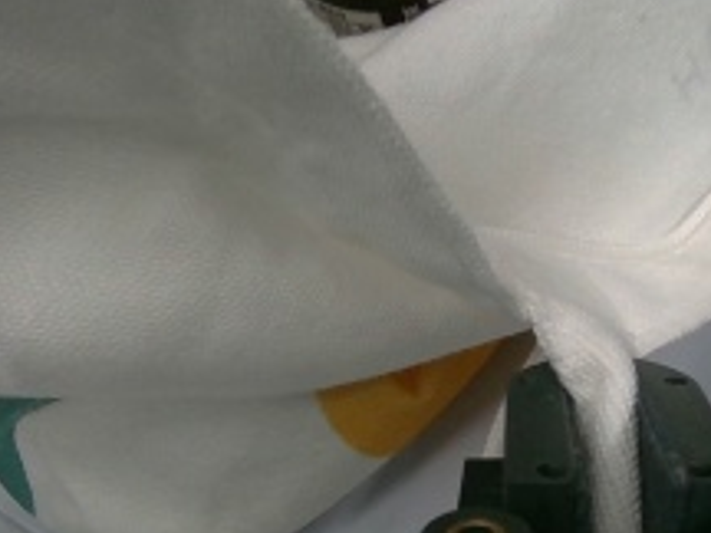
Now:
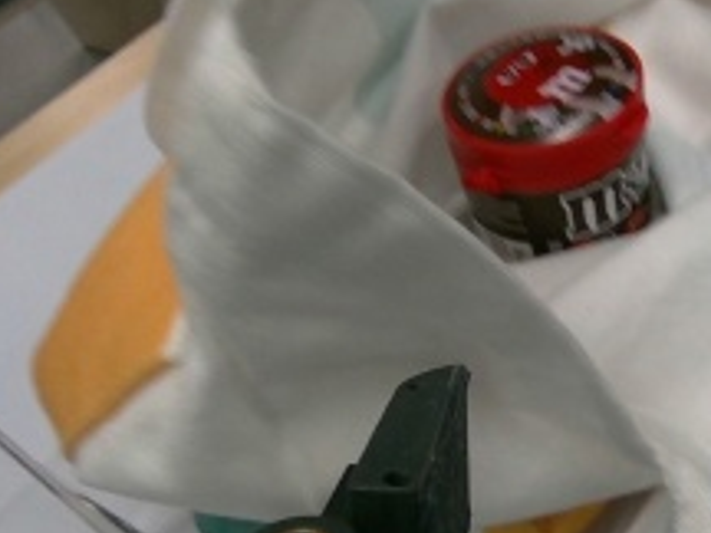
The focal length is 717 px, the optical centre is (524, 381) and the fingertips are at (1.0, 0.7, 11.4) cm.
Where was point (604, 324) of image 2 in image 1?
[460, 79]
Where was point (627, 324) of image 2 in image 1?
[494, 80]
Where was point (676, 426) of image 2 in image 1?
[557, 253]
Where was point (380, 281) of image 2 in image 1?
out of view
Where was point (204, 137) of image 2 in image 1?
out of view
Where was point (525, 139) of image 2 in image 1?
out of view
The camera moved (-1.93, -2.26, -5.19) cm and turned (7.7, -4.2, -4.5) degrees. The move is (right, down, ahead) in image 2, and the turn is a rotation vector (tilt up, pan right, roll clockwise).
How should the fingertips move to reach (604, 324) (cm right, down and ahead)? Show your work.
Same point in image 1: (460, 79)
Lens distortion: small
With the camera's turn undone = (460, 79) rotated by (-7.7, 4.2, 4.5) degrees = (534, 186)
Parallax in y = 186 - 324 = -138 px
Pixels from centre = 186 - 381 = -195 px
Depth = (focal length * move down - pixels from centre * move ahead) / parallax = (717 * (-2.26) - (-195) * (-5.19)) / (-138) = (-1620.42 - 1012.05) / (-138) = -2632.47 / (-138) = 19.1 cm
Right of the camera = (x - centre x) * depth / focal length = (604 - 524) * 19.1 / 717 = 2.1 cm
Down from the camera = (y - centre y) * depth / focal length = (324 - 381) * 19.1 / 717 = -1.5 cm
From the fingertips = (right, down, depth) - fingertips = (2.1, -1.5, 19.1) - (1.0, 0.7, 11.4) = (1.1, -2.2, 7.7) cm
Between the fingers? no
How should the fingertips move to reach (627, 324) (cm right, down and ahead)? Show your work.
Same point in image 1: (494, 80)
Lens distortion: small
With the camera's turn undone = (494, 80) rotated by (-7.7, 4.2, 4.5) degrees = (566, 188)
Parallax in y = 188 - 324 = -136 px
Pixels from centre = 188 - 381 = -193 px
Depth = (focal length * move down - pixels from centre * move ahead) / parallax = (717 * (-2.26) - (-193) * (-5.19)) / (-136) = (-1620.42 - 1001.67) / (-136) = -2622.09 / (-136) = 19.3 cm
Right of the camera = (x - centre x) * depth / focal length = (627 - 524) * 19.3 / 717 = 2.8 cm
Down from the camera = (y - centre y) * depth / focal length = (324 - 381) * 19.3 / 717 = -1.5 cm
From the fingertips = (right, down, depth) - fingertips = (2.8, -1.5, 19.3) - (1.0, 0.7, 11.4) = (1.8, -2.2, 7.9) cm
Between the fingers? no
